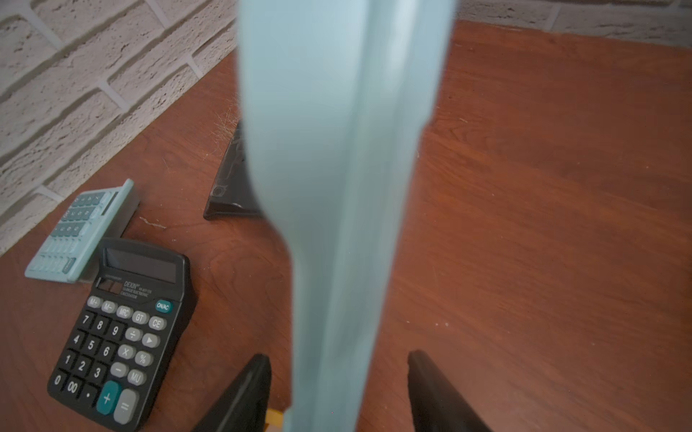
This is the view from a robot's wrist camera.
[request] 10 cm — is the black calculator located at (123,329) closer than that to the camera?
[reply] no
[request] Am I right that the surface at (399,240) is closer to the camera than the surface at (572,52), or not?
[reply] yes
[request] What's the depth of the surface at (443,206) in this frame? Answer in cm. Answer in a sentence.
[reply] It's about 24.1 cm away.
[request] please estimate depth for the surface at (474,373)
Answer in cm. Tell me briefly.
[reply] 17.8 cm.
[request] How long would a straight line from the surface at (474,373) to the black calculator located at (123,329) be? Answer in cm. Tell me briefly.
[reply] Approximately 30.0 cm.
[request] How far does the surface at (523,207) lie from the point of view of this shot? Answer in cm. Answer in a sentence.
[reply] It's 22.5 cm away.
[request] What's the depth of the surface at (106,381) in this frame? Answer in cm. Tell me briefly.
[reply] Looks like 21.2 cm.
